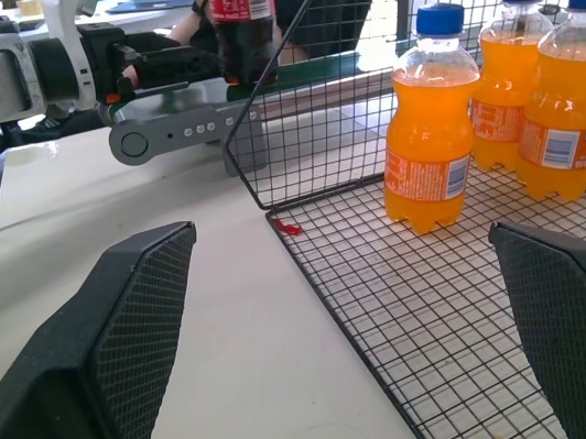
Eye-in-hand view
Find a bottle. Give the pixel, then the depth in cm. column 239, row 10, 40.3 cm
